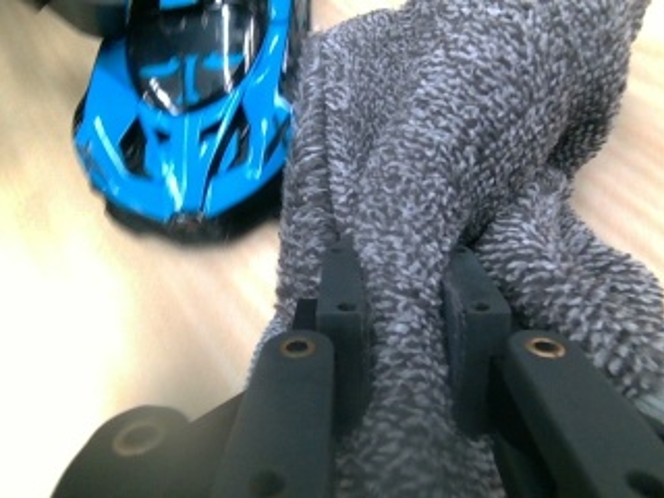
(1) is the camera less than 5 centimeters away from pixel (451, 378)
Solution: no
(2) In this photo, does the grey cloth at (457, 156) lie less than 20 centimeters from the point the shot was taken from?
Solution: yes
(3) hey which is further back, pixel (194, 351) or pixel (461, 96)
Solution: Pixel (194, 351) is the farther one.
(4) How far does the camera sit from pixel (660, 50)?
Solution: It's 14 centimeters away.
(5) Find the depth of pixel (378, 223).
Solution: It's 8 centimeters away.
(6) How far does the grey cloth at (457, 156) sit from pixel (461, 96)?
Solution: Approximately 1 centimeter.
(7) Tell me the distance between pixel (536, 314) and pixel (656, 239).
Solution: That's roughly 7 centimeters.
